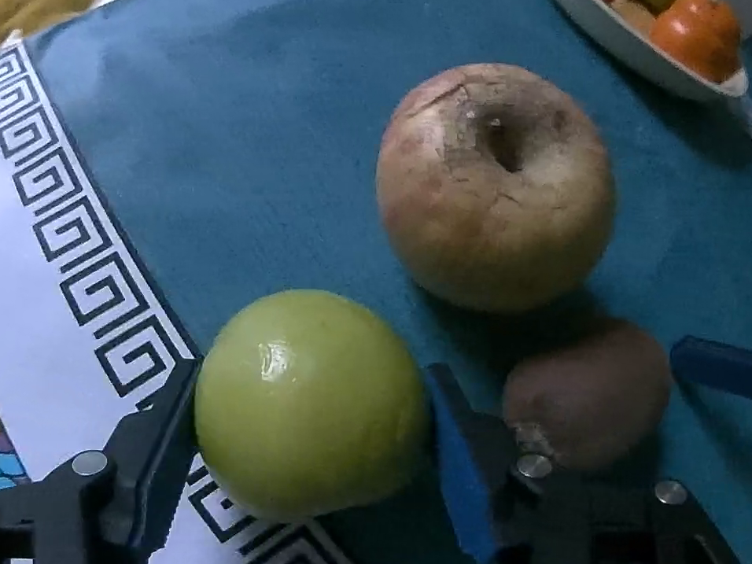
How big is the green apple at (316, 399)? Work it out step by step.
Real span: about 5.0 cm
Opposite edges: (195, 430), (420, 374)
Span in the image = sqrt((420 - 195)^2 + (430 - 374)^2) = 232 px
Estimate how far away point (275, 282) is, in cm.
14.9
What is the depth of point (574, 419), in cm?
11.0
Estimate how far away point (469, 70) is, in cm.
12.4
